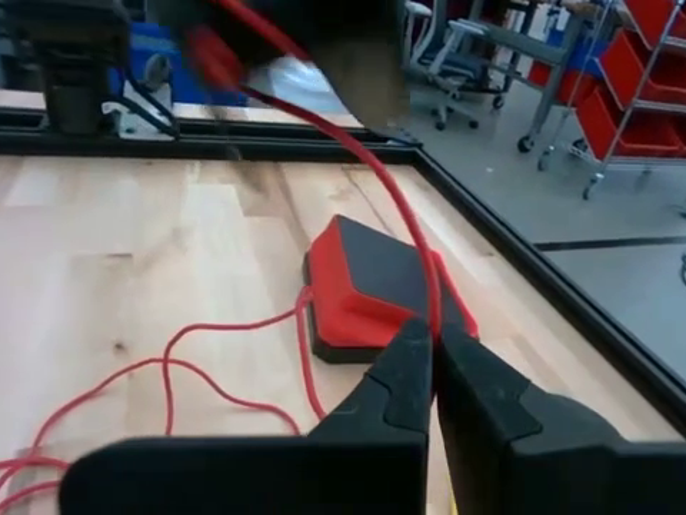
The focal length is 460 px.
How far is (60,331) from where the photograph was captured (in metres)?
0.29

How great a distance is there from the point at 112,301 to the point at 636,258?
2.45m

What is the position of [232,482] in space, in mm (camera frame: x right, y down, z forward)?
(-8, 17, 36)

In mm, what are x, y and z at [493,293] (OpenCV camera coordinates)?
(128, 31, 382)

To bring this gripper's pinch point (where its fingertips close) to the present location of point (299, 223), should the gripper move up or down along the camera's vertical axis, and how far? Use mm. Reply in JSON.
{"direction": "up", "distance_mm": 50}

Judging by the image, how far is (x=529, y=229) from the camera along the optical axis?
88.65 inches

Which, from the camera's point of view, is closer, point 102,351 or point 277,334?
point 102,351

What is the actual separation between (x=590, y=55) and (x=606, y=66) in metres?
0.18

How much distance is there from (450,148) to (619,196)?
3.759 ft

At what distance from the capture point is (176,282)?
0.34 m

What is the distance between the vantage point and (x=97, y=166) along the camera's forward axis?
46.1 cm

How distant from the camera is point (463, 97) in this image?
12.946ft

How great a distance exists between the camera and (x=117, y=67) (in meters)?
0.46

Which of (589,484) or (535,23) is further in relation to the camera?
(535,23)

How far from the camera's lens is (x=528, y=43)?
10.161 ft

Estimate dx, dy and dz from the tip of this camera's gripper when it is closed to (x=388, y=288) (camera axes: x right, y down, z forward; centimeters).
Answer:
(0.8, 0.1, 18.9)

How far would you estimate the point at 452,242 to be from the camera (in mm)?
444

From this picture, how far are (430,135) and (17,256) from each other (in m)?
3.17

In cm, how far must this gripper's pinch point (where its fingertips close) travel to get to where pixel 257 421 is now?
17.2

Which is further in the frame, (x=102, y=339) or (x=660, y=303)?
(x=660, y=303)

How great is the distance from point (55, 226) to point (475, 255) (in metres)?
0.35

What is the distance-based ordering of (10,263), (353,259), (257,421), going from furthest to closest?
(10,263), (353,259), (257,421)

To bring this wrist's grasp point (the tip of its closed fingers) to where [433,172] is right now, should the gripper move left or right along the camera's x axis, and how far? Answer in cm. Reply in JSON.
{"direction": "right", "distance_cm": 9.0}

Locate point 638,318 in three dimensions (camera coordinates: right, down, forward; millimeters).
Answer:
(1190, 245, 1744)

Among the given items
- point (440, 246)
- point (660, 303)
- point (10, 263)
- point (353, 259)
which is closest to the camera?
point (353, 259)

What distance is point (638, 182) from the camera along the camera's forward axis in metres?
3.12

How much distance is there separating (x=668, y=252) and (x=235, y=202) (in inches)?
101.56
